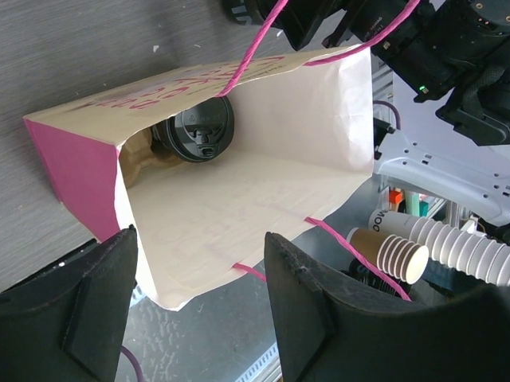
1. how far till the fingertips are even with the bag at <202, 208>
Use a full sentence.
Depth-wise, along the approach, the bag at <202, 208> lies in front of the fingers by 4.4 in.
